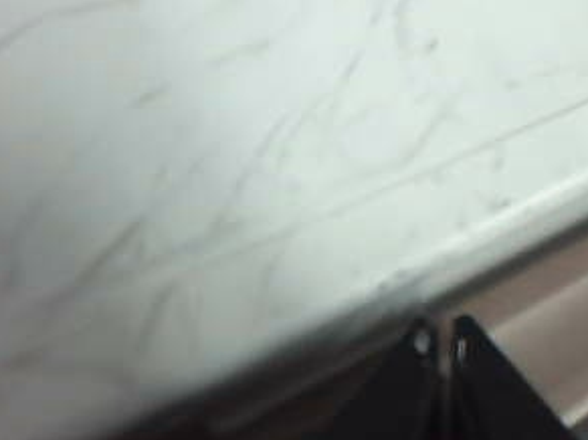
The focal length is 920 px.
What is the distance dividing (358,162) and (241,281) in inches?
0.96

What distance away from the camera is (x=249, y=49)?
138mm

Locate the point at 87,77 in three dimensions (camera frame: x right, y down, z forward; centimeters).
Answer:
(-2.8, -2.0, 13.2)

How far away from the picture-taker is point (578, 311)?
139mm

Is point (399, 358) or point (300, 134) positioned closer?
point (399, 358)

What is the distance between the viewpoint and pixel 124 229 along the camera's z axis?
122 millimetres

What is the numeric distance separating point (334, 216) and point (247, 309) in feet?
0.058

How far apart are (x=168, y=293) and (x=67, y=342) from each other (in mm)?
12

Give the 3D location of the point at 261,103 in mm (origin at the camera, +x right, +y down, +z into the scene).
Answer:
(-5, -17, 134)

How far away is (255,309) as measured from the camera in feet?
0.392

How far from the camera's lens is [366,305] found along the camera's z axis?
0.409 ft

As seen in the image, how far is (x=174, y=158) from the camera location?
0.419 ft

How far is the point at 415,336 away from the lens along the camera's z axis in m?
0.111

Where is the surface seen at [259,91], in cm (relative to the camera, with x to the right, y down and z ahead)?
(-0.5, -1.9, 13.4)

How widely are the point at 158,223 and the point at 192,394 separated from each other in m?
0.022

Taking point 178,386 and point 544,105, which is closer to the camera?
point 178,386

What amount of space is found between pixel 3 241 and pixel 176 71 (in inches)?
1.30

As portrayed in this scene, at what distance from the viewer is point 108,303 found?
118 mm

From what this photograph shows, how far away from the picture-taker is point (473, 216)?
130 mm

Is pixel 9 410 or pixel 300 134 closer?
pixel 9 410

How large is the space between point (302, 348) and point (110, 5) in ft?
0.190
